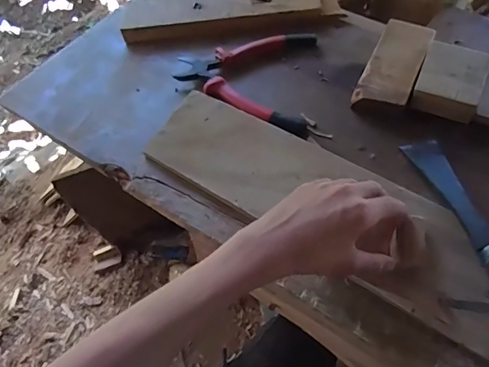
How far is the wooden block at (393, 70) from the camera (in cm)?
49.9
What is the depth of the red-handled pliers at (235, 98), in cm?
51.7
